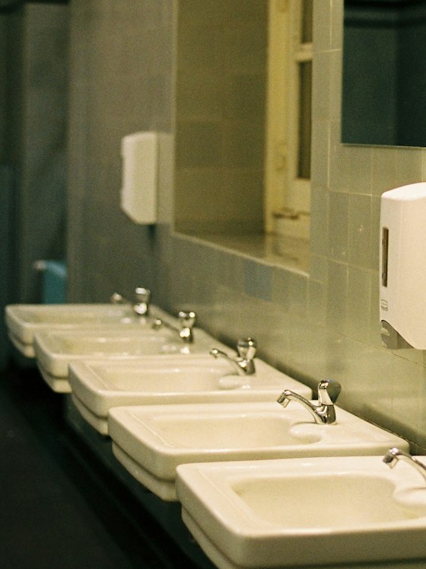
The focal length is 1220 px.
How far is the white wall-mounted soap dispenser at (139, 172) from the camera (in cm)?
458.6
